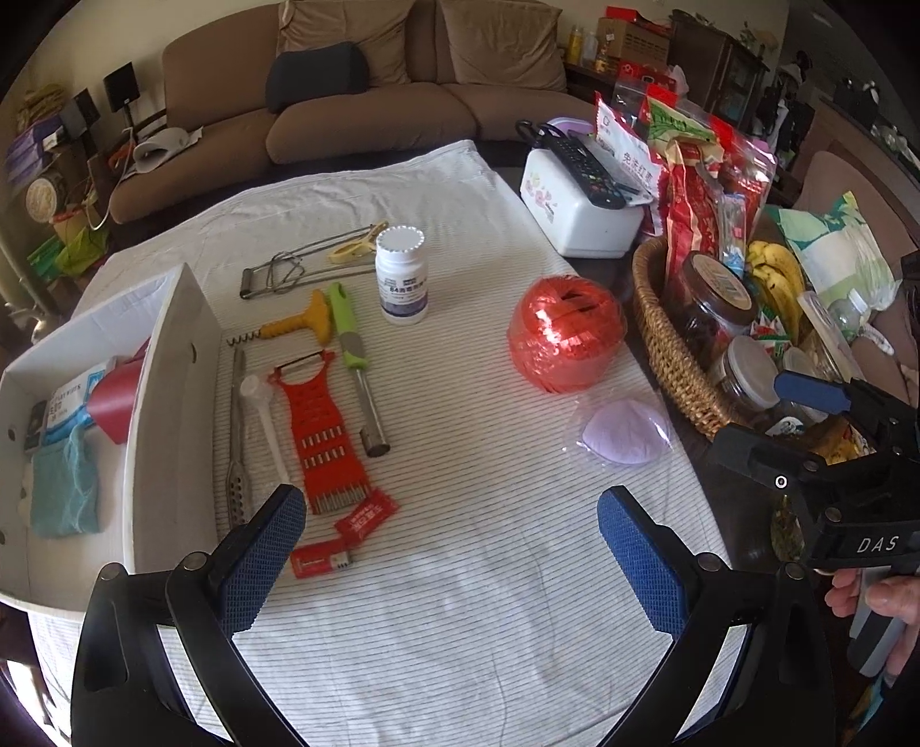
**Because of the yellow corkscrew, which side of the frame is the safe lane, left or right? Format: JSON**
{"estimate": "right"}

**If air were blown at the yellow corkscrew from the outside inward toward the photo's middle, which way would the yellow corkscrew be pushed, left or right? Format: JSON**
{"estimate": "right"}

